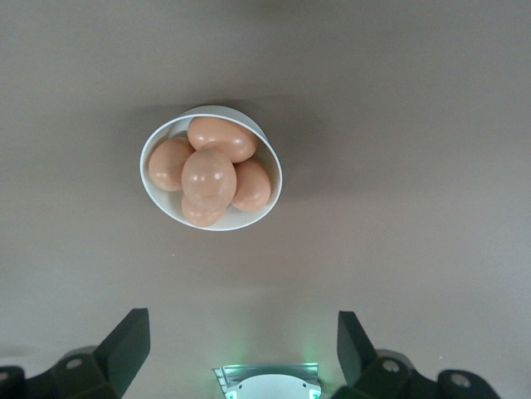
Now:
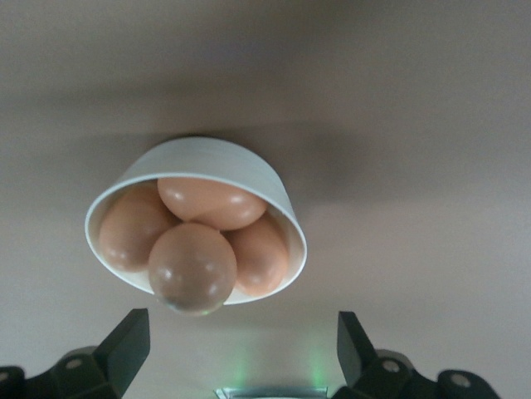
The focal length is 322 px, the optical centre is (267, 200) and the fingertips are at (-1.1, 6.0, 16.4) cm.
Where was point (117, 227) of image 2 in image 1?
[160, 157]
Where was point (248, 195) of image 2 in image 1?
[245, 136]
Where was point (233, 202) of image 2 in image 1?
[235, 142]
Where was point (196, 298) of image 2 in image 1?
[211, 194]
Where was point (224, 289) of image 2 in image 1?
[228, 193]
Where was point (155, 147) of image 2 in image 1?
[187, 110]
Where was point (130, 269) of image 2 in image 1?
[168, 187]
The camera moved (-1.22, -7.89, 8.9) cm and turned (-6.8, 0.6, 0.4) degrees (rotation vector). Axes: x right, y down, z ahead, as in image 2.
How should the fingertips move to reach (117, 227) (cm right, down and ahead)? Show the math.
In image 1: (160, 157)
Lens distortion: small
Without the rotation = (160, 157) rotated by (6.8, -0.6, -0.4) degrees = (153, 118)
Parallax in y = 118 − 227 = -109 px
Pixels from centre = 118 − 200 = -82 px
Depth = (focal length × move down − pixels from centre × move ahead) ÷ parallax = (322 × (-7.89) − (-82) × 8.9) ÷ (-109) = (-2540.58 − (-729.8)) ÷ (-109) = -1810.78 ÷ (-109) = 16.6 cm
Right of the camera = (x − centre x) × depth ÷ focal length = (117 − 267) × 16.6 ÷ 322 = -7.7 cm
Down from the camera = (y − centre y) × depth ÷ focal length = (227 − 200) × 16.6 ÷ 322 = 1.4 cm
From the fingertips = (right, down, depth) − fingertips = (-7.7, 1.4, 16.6) − (-1.1, 6.0, 16.4) = (-6.6, -4.6, 0.2) cm
Is that point where the fingertips would close? no
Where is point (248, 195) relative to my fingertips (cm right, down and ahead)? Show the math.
In image 1: (245, 136)
Lens distortion: small
Without the rotation = (245, 136) rotated by (6.8, -0.6, -0.4) degrees = (240, 95)
Parallax in y = 95 − 195 = -100 px
Pixels from centre = 95 − 200 = -105 px
Depth = (focal length × move down − pixels from centre × move ahead) ÷ parallax = (322 × (-7.89) − (-105) × 8.9) ÷ (-100) = (-2540.58 − (-934.5)) ÷ (-100) = -1606.08 ÷ (-100) = 16.1 cm
Right of the camera = (x − centre x) × depth ÷ focal length = (248 − 267) × 16.1 ÷ 322 = -1.0 cm
Down from the camera = (y − centre y) × depth ÷ focal length = (195 − 200) × 16.1 ÷ 322 = -0.2 cm
From the fingertips = (right, down, depth) − fingertips = (-1.0, -0.2, 16.1) − (-1.1, 6.0, 16.4) = (0.1, -6.2, -0.3) cm
Is that point where the fingertips would close? no
